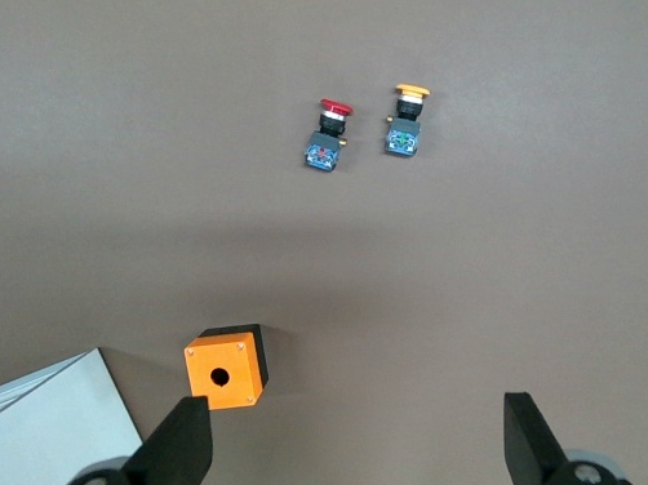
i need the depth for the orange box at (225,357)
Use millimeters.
~568 millimeters

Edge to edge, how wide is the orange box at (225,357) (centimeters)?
~9 centimeters

